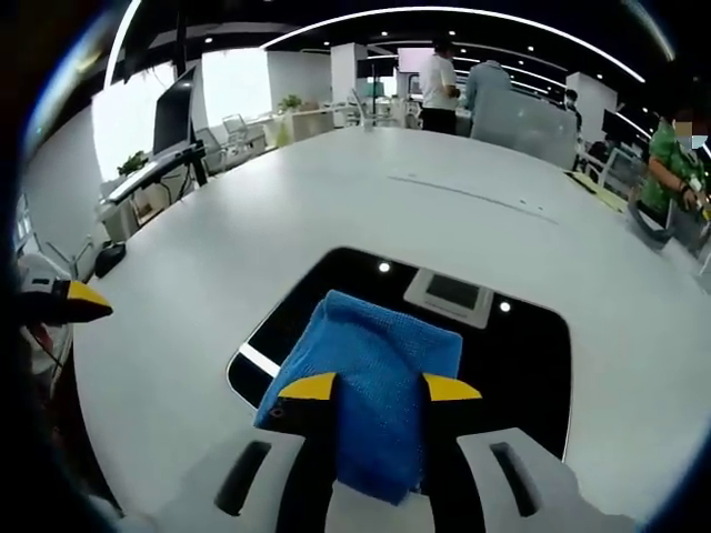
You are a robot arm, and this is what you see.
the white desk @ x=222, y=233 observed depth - 10.5 inches.
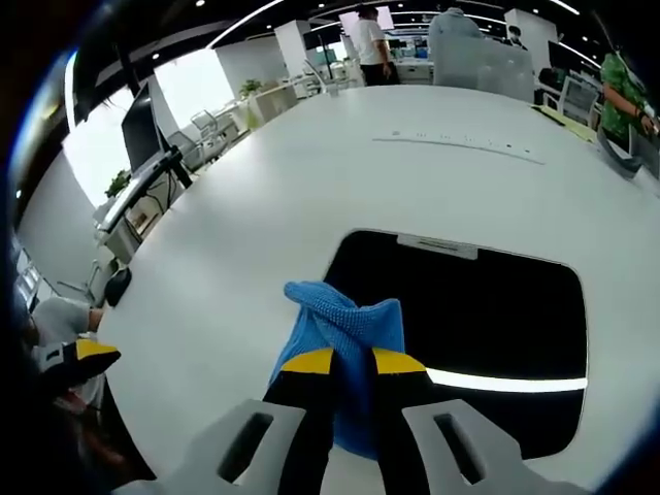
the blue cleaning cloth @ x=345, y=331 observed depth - 4.3 inches.
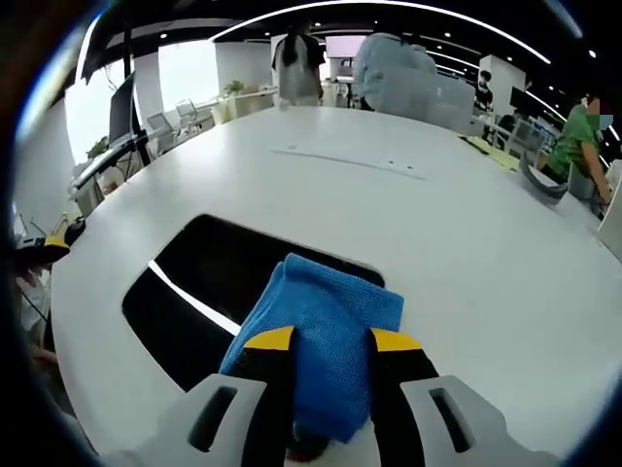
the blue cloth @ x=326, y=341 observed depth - 4.1 inches.
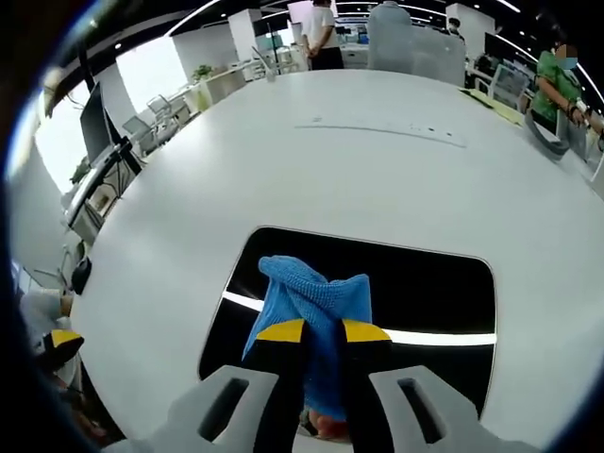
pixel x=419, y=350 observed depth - 4.1 inches.
